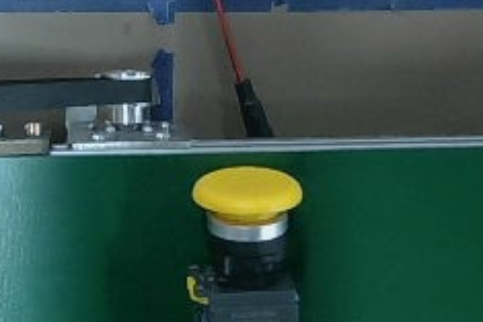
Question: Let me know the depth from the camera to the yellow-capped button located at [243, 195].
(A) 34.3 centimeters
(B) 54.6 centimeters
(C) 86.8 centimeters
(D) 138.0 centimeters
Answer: A

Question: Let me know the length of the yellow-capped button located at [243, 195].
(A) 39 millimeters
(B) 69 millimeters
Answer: A

